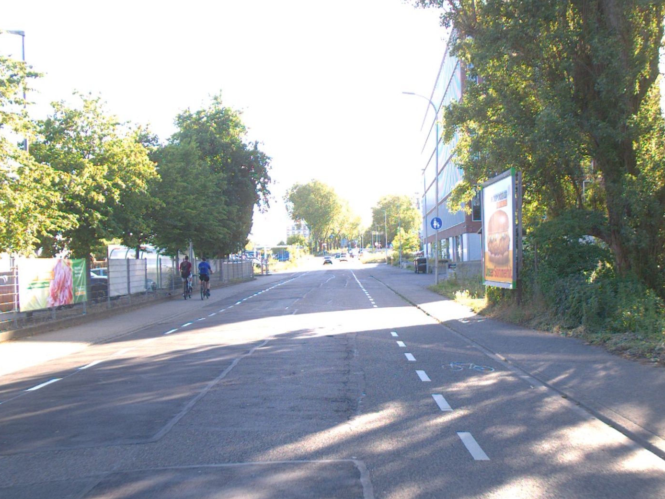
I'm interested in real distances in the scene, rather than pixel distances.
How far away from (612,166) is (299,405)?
14.1m

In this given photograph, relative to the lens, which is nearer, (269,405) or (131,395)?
(269,405)

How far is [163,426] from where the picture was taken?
283 inches

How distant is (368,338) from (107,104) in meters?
14.5

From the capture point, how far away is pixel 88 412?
817cm

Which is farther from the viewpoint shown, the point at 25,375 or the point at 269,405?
the point at 25,375

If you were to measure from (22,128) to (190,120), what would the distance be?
37917mm

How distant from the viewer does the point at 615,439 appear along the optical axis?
6.78 m

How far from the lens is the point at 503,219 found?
796 inches

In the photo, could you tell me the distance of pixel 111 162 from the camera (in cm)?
2705

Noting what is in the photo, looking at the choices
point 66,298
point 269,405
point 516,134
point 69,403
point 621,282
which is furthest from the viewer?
point 66,298

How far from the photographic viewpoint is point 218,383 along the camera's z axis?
31.4 ft

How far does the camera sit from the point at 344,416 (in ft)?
24.8

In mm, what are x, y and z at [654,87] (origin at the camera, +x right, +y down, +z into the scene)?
(7892, -3784, 18692)

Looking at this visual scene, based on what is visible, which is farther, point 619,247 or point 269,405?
point 619,247

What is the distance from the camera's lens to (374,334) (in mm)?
16644

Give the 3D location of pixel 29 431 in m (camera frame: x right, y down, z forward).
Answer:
(-2.83, 1.62, 7.34)

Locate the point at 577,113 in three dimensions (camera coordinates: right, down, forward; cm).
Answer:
(602, -320, 1885)

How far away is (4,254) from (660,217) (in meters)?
15.7

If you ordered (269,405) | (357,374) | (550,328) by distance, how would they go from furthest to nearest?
1. (550,328)
2. (357,374)
3. (269,405)

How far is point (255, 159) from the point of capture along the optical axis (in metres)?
53.6

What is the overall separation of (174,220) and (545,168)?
18.9m

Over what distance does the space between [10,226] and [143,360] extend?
6.99 meters
